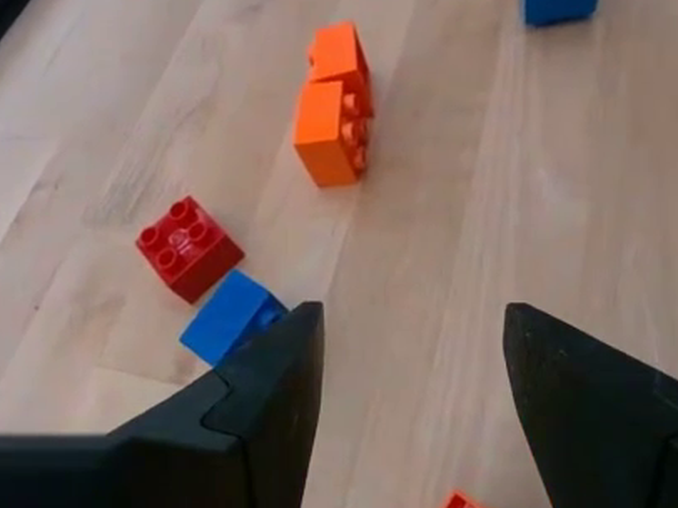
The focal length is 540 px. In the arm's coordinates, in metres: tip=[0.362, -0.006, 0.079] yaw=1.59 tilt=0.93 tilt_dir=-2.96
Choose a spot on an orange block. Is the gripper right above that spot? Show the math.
Orange block: at (331, 121)
Spot straight below the gripper: (449, 431)
Gap right in the picture ≈ -0.035 m
Gap up in the picture ≈ 0.115 m
Picture right, in the arm's axes = (cos(yaw), sin(yaw)) = (cos(1.59), sin(1.59)) = (-0.019, 1.000)
Picture up, in the arm's axes = (-sin(yaw), cos(yaw)) = (-1.000, -0.019)
Move = gap right × picture right + gap up × picture up = -0.035 × (-0.019, 1.000) + 0.115 × (-1.000, -0.019) = (-0.114, -0.037) m
New position = tip + move = (0.362, -0.006) + (-0.114, -0.037) = (0.248, -0.043) m
Length of the move = √((-0.114)² + (-0.037)²) = 0.120 m
Lined up (within 0.02 m)? 0.120 ≥ 0.02, so no
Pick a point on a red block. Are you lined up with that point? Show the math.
Red block: at (189, 251)
Spot straight below the gripper: (449, 431)
Gap right in the picture ≈ -0.098 m
Gap up in the picture ≈ 0.072 m
Picture right, in the arm's axes = (cos(yaw), sin(yaw)) = (cos(1.59), sin(1.59)) = (-0.019, 1.000)
Picture up, in the arm's axes = (-sin(yaw), cos(yaw)) = (-1.000, -0.019)
Move = gap right × picture right + gap up × picture up = -0.098 × (-0.019, 1.000) + 0.072 × (-1.000, -0.019) = (-0.070, -0.099) m
New position = tip + move = (0.362, -0.006) + (-0.070, -0.099) = (0.292, -0.105) m
Length of the move = √((-0.070)² + (-0.099)²) = 0.121 m
Lined up (within 0.02 m)? 0.121 ≥ 0.02, so no
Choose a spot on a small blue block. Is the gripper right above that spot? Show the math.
Small blue block: at (242, 309)
Spot straight below the gripper: (449, 431)
Gap right in the picture ≈ -0.065 m
Gap up in the picture ≈ 0.037 m
Picture right, in the arm's axes = (cos(yaw), sin(yaw)) = (cos(1.59), sin(1.59)) = (-0.019, 1.000)
Picture up, in the arm's axes = (-sin(yaw), cos(yaw)) = (-1.000, -0.019)
Move = gap right × picture right + gap up × picture up = -0.065 × (-0.019, 1.000) + 0.037 × (-1.000, -0.019) = (-0.036, -0.066) m
New position = tip + move = (0.362, -0.006) + (-0.036, -0.066) = (0.326, -0.072) m
Length of the move = √((-0.036)² + (-0.066)²) = 0.075 m
Lined up (within 0.02 m)? 0.075 ≥ 0.02, so no
